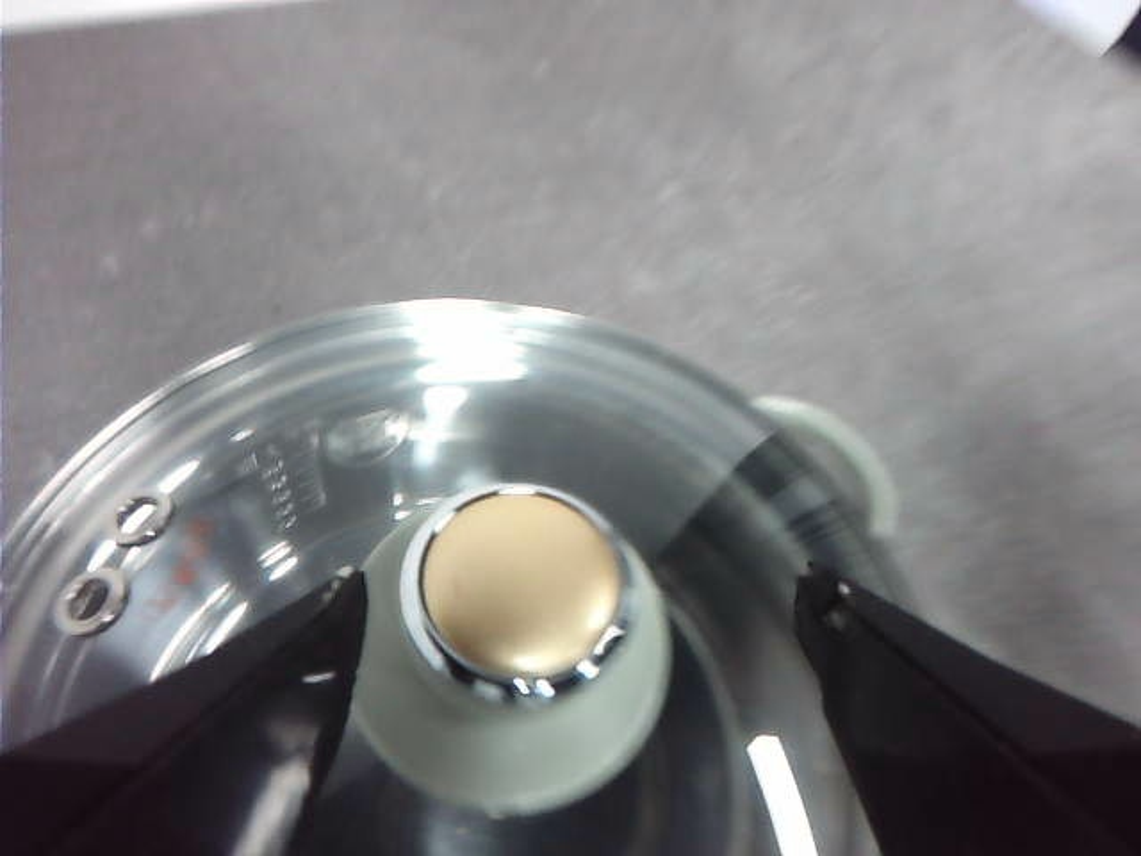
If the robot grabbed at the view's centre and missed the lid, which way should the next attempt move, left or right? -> left
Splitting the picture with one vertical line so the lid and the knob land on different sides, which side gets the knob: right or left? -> right
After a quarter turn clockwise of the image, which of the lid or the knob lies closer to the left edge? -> the knob
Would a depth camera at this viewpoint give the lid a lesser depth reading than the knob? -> no
